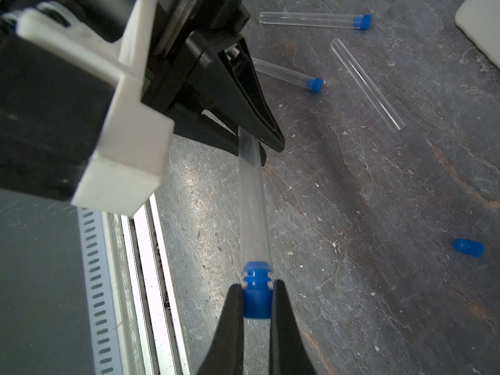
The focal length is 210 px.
How far is the empty tube at x=367, y=86 from where the picture was taken? Tell me briefly.
Close to 28.9cm.
What does the blue stopper at x=257, y=294 measure across? Tell me briefly.
Maybe 1.2cm.
Not the pixel distance, the real one: how far is the blue stopper at x=257, y=294 from the loose stopper at x=467, y=248? Tell me briefly.
About 27.5cm apart.
